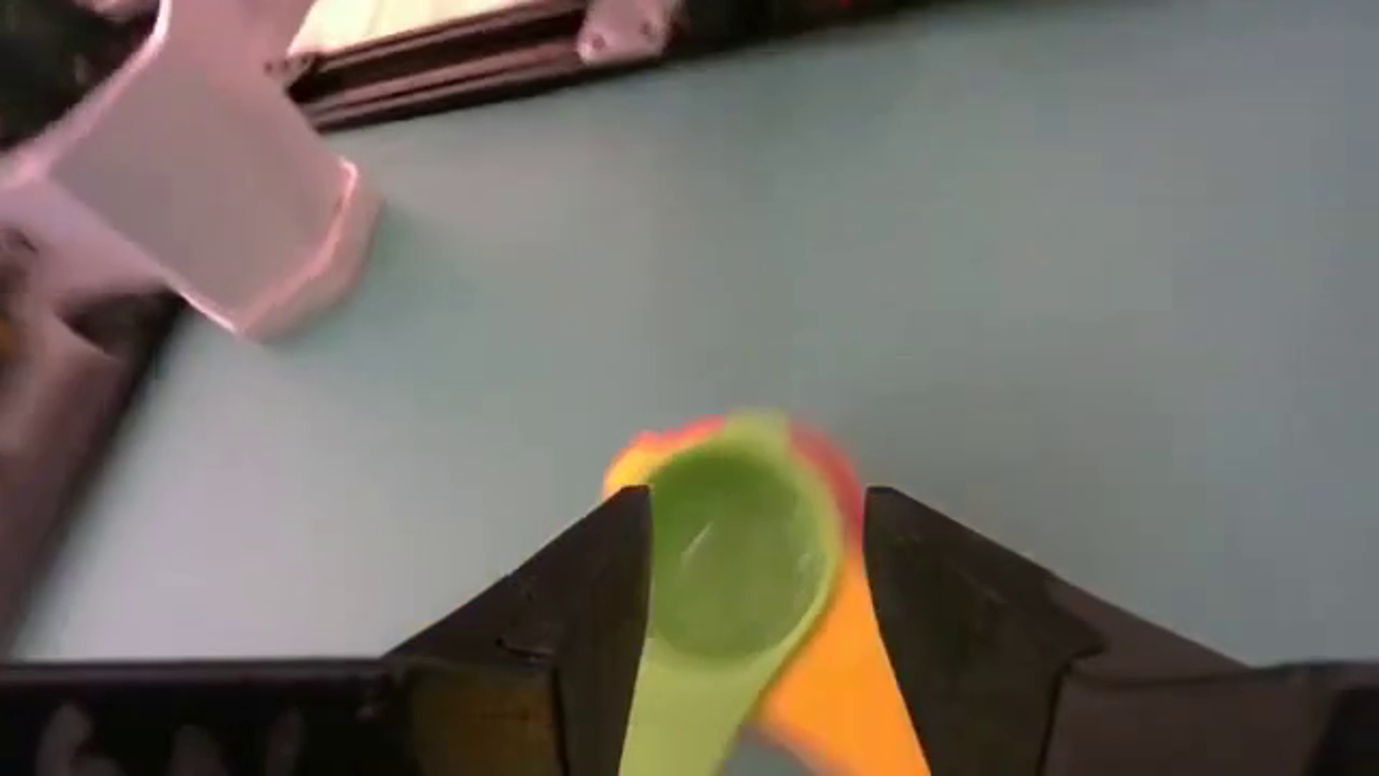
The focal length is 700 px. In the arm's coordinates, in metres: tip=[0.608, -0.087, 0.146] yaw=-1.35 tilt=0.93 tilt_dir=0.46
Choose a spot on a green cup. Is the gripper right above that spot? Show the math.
Green cup: pixel (737, 548)
Where the gripper would land: (834, 623)
Error right in the picture ≈ -0.029 m
Error up in the picture ≈ 0.028 m
Picture right, in the arm's axes = (cos(yaw), sin(yaw)) = (cos(-1.35), sin(-1.35)) = (0.219, -0.976)
Picture up, in the arm's axes = (-sin(yaw), cos(yaw)) = (0.976, 0.219)
Move = error right * picture right + error up * picture up = -0.029 * (0.219, -0.976) + 0.028 * (0.976, 0.219) = (0.021, 0.034) m
New position = tip + move = (0.608, -0.087) + (0.021, 0.034) = (0.629, -0.053) m
Distance to move = sqrt(0.021^2 + 0.034^2) = 0.040 m
Lined up (within 0.02 m)? 0.040 >= 0.02, so no
